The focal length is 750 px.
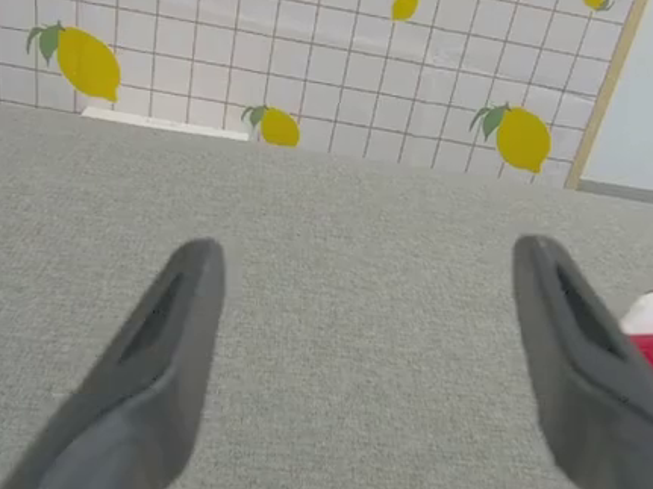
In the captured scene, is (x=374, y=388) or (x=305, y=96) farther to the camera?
(x=305, y=96)

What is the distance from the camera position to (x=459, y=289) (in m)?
0.36

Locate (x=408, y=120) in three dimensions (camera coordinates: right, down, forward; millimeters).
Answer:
(111, -173, 996)

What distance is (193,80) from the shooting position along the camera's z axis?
3.169 feet

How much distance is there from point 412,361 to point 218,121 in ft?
2.40

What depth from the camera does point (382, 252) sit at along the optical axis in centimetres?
37.8

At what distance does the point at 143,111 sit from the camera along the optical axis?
3.213 ft

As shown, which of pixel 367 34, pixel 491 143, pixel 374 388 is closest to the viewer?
pixel 374 388

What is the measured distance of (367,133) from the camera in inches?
39.61

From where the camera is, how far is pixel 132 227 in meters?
0.36

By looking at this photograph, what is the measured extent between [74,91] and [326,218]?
0.69m

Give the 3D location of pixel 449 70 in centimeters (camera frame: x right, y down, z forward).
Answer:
(16.1, -23.2, 95.8)

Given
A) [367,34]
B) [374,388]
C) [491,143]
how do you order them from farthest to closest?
1. [491,143]
2. [367,34]
3. [374,388]

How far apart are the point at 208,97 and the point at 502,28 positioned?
0.39 meters

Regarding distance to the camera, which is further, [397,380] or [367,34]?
[367,34]

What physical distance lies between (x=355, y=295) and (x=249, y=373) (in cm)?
7.3

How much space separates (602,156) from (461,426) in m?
1.01

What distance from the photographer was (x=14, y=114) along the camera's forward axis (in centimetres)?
46.2

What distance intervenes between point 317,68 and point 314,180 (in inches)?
21.63

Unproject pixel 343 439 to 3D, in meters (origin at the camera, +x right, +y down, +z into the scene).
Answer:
(0.006, 0.070, 0.269)

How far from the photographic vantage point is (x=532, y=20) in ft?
3.03

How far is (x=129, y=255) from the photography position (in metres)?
0.34
